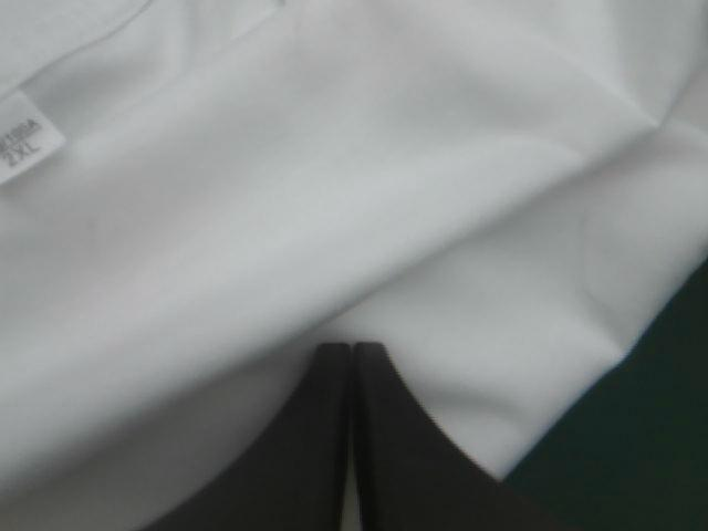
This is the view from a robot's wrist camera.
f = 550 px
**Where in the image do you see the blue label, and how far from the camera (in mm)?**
I can't tell, because I don't see any blue label.

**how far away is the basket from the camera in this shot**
No basket in view, so I can't say.

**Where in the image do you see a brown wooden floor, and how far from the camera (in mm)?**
I don't see the brown wooden floor anywhere in the frame.

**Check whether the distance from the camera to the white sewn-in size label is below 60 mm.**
No

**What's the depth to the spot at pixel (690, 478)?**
The spot at pixel (690, 478) sits about 145 mm away.

